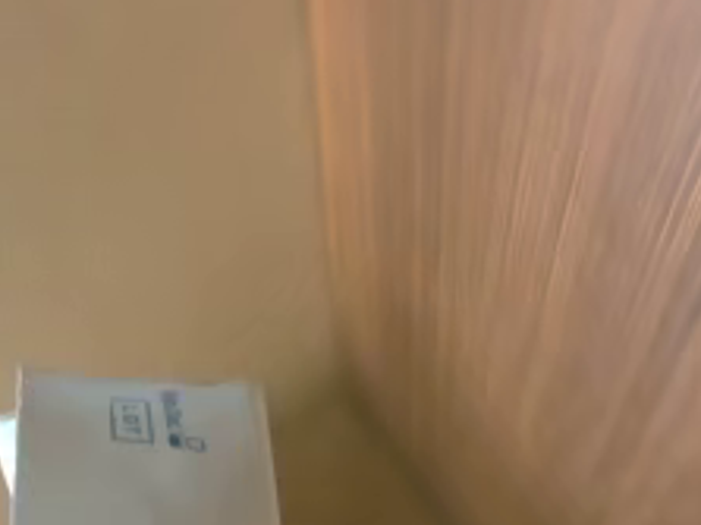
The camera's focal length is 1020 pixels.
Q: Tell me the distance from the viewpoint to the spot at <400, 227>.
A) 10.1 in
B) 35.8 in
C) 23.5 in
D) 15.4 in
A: C) 23.5 in
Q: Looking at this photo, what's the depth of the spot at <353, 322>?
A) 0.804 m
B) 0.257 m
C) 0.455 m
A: A) 0.804 m
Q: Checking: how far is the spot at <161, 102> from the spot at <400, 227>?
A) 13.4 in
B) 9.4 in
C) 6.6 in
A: C) 6.6 in
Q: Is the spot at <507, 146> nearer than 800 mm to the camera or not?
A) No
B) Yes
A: B) Yes
